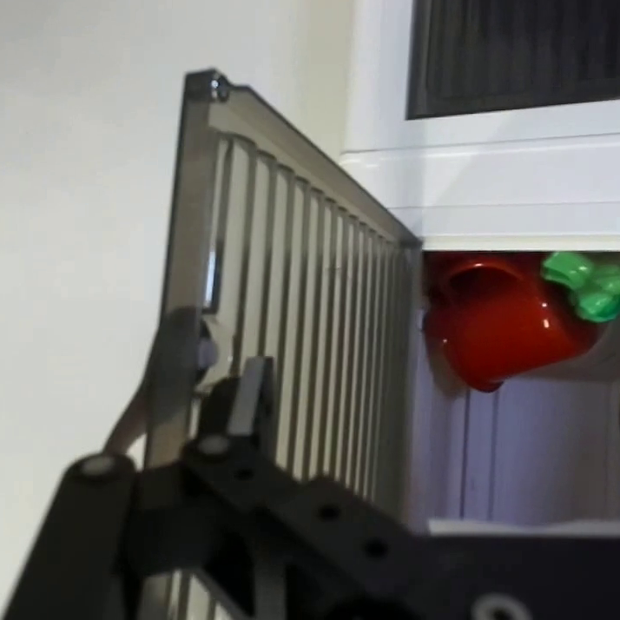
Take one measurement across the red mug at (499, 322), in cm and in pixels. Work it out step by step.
Actual size ≈ 9.4 cm
Opposite edges: (451, 369), (544, 281)
Size in pixels = √((544 − 451)² + (369 − 281)²) = 128 px
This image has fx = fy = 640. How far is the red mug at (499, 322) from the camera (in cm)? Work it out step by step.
Depth = focal length × actual size / size in pixels = 640 × 9.4 / 128 = 47.0 cm
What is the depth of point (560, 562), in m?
0.091
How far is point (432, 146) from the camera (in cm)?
32.8
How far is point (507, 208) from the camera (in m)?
0.308
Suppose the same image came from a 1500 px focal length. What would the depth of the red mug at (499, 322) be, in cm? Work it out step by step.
Depth = focal length × actual size / size in pixels = 1500 × 9.4 / 128 = 110.2 cm
